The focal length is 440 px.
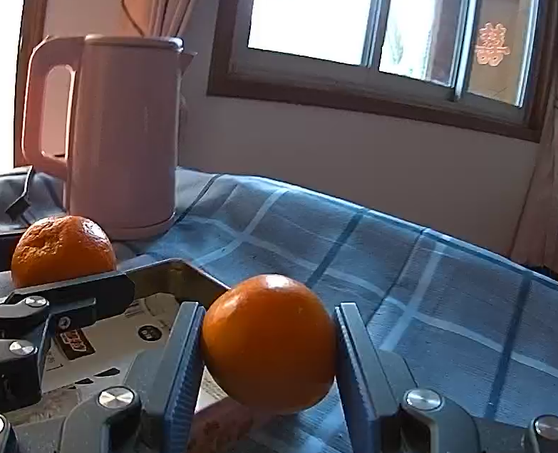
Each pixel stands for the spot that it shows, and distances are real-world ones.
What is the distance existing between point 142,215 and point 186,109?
0.697 meters

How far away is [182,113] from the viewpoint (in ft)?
3.644

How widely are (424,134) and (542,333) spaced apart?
141.8cm

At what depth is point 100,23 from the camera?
100.1 cm

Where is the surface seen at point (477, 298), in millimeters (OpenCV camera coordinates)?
(197, 73, 402)

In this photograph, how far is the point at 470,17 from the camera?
5.313ft

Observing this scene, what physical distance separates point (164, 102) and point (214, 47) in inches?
31.57

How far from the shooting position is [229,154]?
132.0cm

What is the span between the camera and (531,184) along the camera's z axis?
213.6cm

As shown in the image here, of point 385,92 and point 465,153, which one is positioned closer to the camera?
point 385,92

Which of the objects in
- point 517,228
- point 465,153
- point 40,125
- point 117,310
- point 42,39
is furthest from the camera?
point 517,228

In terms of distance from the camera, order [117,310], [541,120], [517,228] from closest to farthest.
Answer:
1. [117,310]
2. [541,120]
3. [517,228]

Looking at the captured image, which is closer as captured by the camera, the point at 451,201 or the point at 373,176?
the point at 373,176

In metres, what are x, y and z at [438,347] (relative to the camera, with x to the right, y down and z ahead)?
(0.141, 0.108, 0.360)

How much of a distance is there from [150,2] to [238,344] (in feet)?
3.559

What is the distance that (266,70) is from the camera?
1323 mm

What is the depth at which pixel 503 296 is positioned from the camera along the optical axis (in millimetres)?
398

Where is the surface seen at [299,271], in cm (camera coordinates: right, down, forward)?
(2.2, 4.6, 45.4)

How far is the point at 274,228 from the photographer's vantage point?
1.650 ft

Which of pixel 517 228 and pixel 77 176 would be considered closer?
pixel 77 176

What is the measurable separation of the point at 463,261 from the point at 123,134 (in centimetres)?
39.0

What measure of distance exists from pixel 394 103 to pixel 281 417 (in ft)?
4.735

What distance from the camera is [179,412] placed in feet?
0.271
